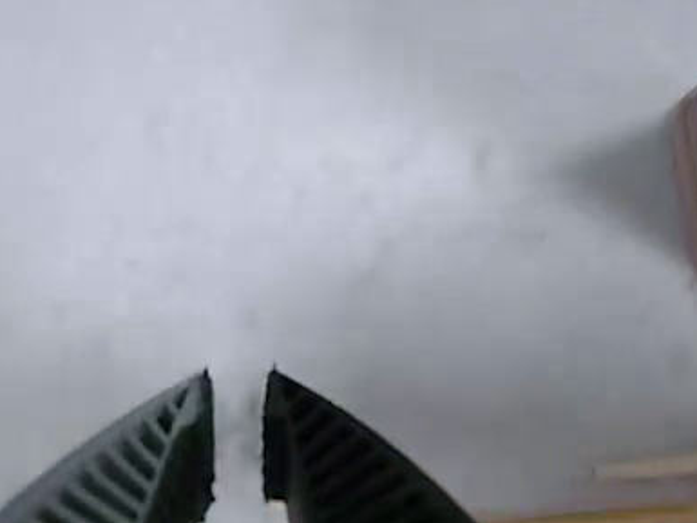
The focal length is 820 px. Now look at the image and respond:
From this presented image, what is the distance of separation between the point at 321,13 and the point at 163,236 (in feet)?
0.299

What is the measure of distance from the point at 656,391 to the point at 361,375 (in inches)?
2.69

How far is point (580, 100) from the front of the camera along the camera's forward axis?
241mm

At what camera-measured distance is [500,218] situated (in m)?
0.224

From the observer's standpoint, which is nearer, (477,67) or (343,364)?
(343,364)

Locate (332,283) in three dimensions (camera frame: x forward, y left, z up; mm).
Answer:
(216, 4, -6)

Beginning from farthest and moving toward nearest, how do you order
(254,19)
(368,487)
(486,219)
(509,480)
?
(254,19)
(486,219)
(509,480)
(368,487)

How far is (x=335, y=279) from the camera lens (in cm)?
21.7

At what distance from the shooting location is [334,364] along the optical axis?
206 millimetres

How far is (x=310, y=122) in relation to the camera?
0.241 metres

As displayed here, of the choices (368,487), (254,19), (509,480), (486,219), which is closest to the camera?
(368,487)

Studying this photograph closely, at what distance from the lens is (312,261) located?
0.720 feet

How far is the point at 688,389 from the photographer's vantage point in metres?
0.202

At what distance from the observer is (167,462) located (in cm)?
10.7

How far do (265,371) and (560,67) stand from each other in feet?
0.410

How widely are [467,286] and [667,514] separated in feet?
0.221

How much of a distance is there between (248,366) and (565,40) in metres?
0.136

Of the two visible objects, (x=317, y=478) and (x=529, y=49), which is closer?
(x=317, y=478)

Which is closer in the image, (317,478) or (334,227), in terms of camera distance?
(317,478)

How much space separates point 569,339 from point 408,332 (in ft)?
0.127

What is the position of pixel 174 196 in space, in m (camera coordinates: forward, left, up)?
(0.230, 0.050, 0.019)

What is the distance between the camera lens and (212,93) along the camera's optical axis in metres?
0.247

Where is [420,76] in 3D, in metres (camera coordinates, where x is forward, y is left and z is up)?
(0.247, -0.021, 0.055)
